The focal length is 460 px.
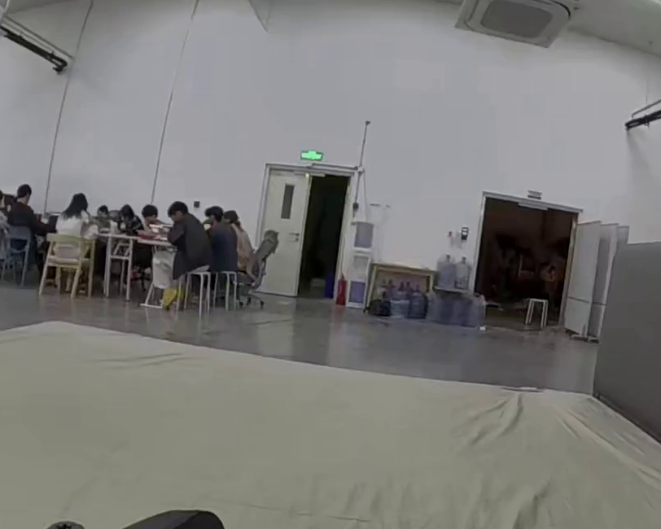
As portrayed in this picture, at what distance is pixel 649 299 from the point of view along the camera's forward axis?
101.0 cm

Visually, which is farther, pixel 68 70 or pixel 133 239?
pixel 68 70

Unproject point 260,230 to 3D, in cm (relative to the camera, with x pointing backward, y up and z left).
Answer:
(-748.0, 54.5, 113.2)

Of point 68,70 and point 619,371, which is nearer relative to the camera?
point 619,371

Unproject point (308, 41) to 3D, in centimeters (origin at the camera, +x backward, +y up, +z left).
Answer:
(-730.7, 371.4, 52.3)

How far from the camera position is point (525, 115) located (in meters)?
6.928

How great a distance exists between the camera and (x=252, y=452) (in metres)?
0.783

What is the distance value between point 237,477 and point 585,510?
1.866 feet

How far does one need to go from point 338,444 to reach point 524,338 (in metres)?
5.693

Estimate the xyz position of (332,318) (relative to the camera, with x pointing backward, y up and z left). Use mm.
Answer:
(-5965, -692, -18)

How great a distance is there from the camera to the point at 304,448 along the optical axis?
0.818m

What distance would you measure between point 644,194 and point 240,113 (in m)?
7.032

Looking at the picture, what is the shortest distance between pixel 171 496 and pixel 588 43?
8.790m

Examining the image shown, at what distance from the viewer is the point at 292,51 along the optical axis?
7.341 metres

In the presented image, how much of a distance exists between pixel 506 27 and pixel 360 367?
11.607 feet

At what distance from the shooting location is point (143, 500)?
22.72 inches

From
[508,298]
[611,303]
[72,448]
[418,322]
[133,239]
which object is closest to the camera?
[72,448]

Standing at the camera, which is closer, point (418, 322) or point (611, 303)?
point (611, 303)

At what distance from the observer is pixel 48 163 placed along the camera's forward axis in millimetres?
7906

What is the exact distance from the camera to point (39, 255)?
559.5 cm

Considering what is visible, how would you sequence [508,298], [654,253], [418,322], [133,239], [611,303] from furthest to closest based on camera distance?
[508,298] > [418,322] > [133,239] > [611,303] > [654,253]

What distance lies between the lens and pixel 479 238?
7.063 metres

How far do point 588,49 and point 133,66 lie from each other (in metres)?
8.082
